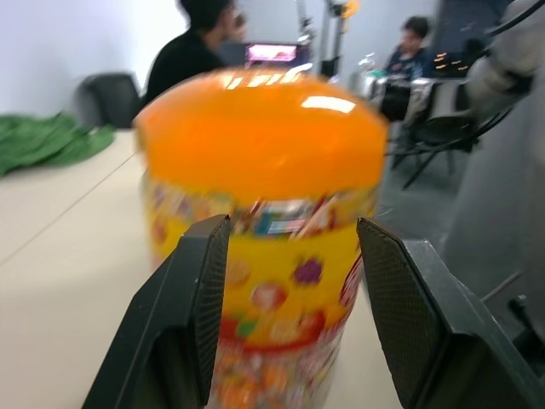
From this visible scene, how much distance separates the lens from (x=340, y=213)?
0.128m

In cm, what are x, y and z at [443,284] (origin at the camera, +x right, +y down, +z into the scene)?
(3.3, 1.5, 6.5)

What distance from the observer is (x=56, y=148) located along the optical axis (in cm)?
59.8

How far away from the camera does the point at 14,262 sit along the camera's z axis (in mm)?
353

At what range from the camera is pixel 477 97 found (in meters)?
0.407

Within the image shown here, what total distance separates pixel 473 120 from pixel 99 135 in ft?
2.228

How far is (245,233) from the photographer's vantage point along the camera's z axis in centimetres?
12.5

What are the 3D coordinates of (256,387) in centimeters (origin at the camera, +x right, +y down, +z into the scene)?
(-0.8, 9.3, 17.1)

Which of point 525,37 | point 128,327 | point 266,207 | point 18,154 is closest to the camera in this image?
point 128,327

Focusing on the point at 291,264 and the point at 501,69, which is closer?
the point at 291,264

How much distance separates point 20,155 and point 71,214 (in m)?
0.209

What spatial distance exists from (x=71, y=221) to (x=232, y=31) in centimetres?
85.4

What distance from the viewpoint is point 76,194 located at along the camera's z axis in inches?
20.10

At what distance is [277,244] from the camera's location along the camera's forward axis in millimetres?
127

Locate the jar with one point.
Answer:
(265, 153)

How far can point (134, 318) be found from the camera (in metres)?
0.062

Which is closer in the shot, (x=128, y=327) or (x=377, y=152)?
(x=128, y=327)

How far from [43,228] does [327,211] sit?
0.423m
